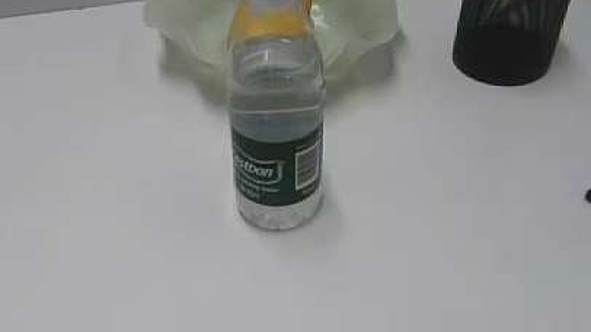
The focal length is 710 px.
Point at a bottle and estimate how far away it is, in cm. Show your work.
Pixel: (275, 70)
Edges: (229, 89), (323, 89)
Size in the image = 323 - 229 = 94 px
True size ≈ 5.5 cm
Depth = focal length · true size / size in the image = 710 · 5.5 / 94 = 41.5 cm
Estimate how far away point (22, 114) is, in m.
0.577
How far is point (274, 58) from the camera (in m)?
0.393
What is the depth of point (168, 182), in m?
0.516
